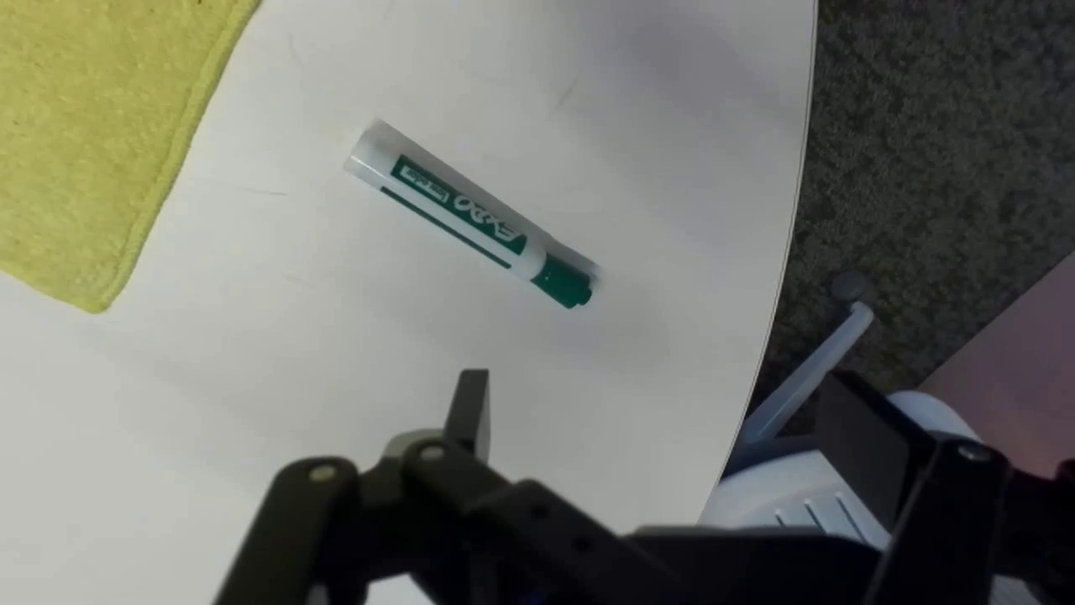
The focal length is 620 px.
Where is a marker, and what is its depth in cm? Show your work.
Position in the image: (468, 215)
Edges: (357, 140), (591, 296)
Size in pixels = sqrt((591 - 357)^2 + (296 - 140)^2) = 281 px
Real size: about 11.9 cm
Distance from the camera = focal length * real size / size in pixels = 620 * 11.9 / 281 = 26.3 cm
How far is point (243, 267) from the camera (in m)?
0.273
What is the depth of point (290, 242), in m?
0.270
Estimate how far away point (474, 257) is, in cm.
28.1
